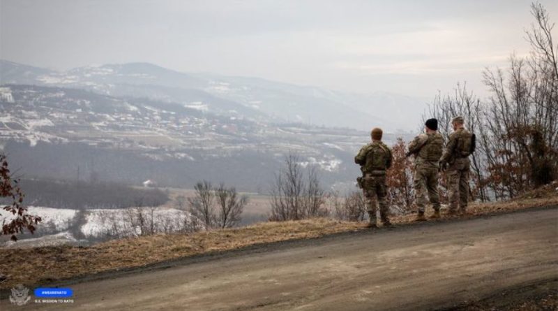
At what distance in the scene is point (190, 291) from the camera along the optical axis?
775cm

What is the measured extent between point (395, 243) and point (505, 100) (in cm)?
2789

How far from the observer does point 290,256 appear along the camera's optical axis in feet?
31.7

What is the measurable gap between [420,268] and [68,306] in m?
5.51

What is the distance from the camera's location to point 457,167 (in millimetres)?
13047

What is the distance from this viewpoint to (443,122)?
38344 mm

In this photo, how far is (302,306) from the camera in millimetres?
6801

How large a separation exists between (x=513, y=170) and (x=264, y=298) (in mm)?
26840

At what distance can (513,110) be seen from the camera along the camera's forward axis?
1312 inches

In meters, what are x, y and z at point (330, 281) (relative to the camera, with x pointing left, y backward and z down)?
(-0.81, -7.82, 1.96)

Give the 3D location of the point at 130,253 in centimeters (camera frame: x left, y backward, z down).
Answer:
(315, -1072, 208)

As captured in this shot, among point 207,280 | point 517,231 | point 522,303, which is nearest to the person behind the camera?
point 522,303

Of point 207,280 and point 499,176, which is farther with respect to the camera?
point 499,176

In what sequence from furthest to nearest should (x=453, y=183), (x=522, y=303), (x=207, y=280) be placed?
(x=453, y=183)
(x=207, y=280)
(x=522, y=303)

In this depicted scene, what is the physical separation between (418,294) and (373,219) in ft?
16.6

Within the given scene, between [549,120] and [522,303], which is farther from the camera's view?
[549,120]

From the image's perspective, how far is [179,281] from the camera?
8.33 m

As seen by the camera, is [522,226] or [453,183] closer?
[522,226]

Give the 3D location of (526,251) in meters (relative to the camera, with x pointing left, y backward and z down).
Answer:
(-4.37, -8.91, 1.70)

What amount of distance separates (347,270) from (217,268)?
91.2 inches

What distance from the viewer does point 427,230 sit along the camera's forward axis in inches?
442

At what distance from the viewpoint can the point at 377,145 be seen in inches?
477

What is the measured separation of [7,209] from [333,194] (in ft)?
146
